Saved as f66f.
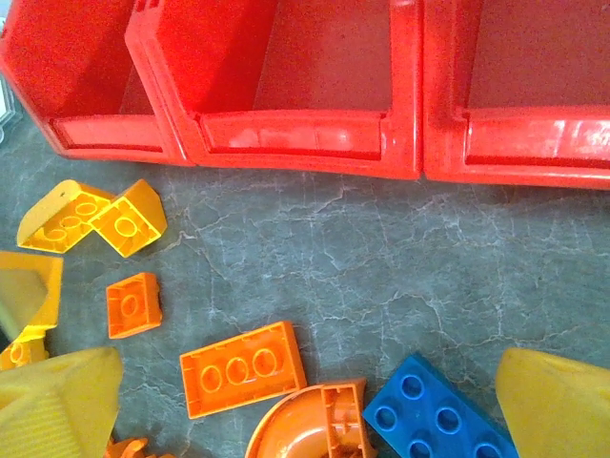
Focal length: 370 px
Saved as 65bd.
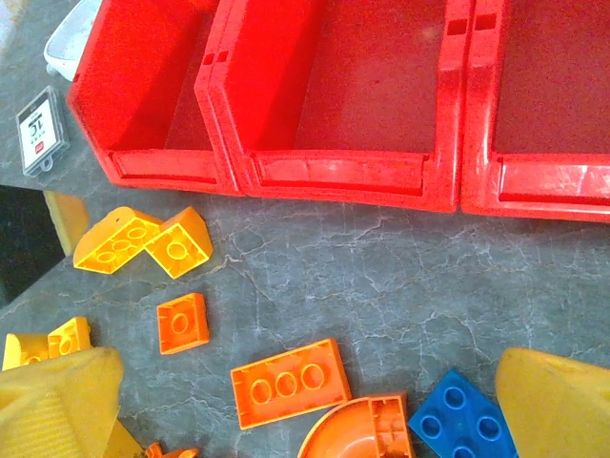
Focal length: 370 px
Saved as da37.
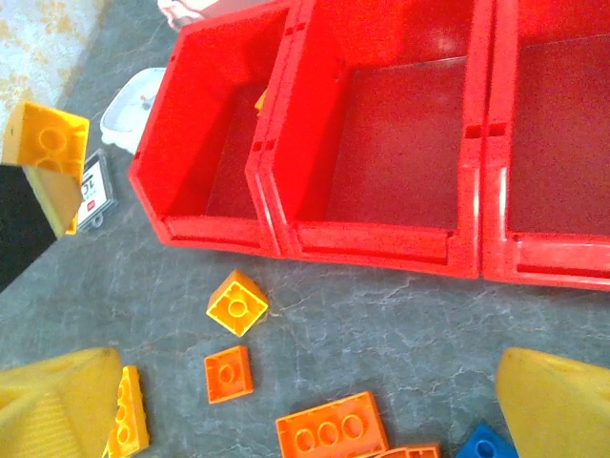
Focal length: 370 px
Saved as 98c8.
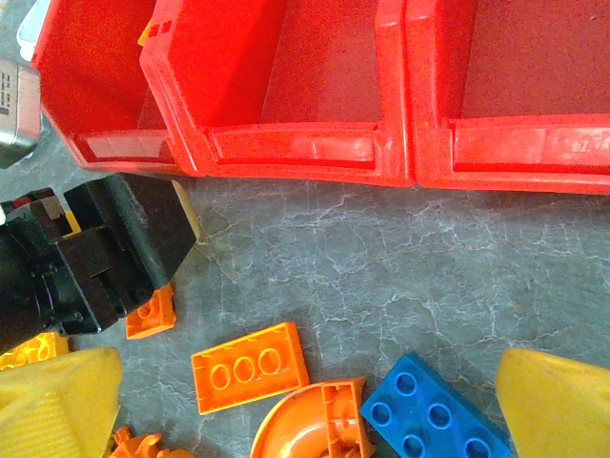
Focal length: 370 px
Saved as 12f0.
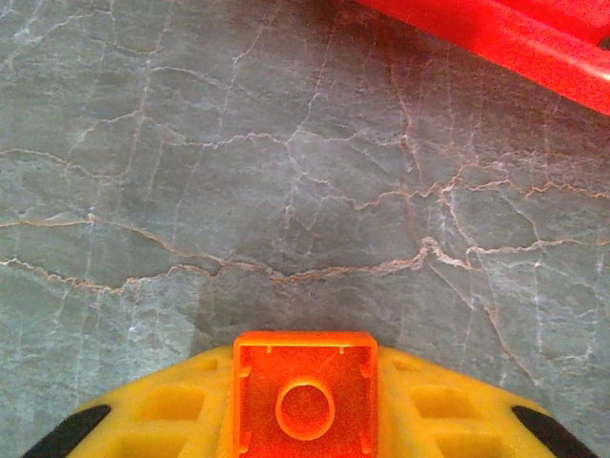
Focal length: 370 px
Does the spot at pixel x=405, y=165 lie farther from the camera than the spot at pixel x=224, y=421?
yes
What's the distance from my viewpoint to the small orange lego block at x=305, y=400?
approx. 0.085 m
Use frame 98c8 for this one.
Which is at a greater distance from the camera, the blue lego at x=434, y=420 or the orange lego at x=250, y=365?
the orange lego
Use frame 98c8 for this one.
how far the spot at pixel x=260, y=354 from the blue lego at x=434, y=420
approx. 0.088 m
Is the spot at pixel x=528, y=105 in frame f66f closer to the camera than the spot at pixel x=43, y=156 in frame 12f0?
no
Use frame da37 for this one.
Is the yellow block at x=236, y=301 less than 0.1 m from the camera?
no
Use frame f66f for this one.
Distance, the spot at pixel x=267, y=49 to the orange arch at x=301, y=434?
approx. 0.214 m
